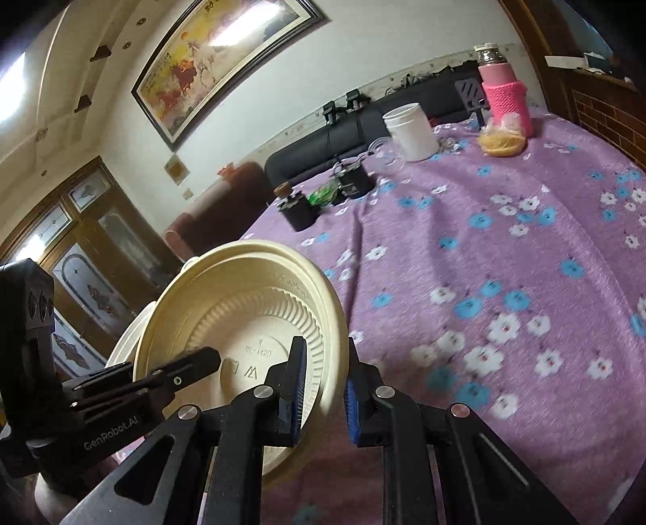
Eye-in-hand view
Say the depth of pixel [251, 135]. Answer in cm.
171.5 centimetres
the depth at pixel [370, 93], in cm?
125.5 centimetres
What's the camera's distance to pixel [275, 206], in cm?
72.5 centimetres
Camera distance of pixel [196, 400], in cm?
14.4 centimetres
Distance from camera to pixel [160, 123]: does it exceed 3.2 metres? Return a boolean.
false
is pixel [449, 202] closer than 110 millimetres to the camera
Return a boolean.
false
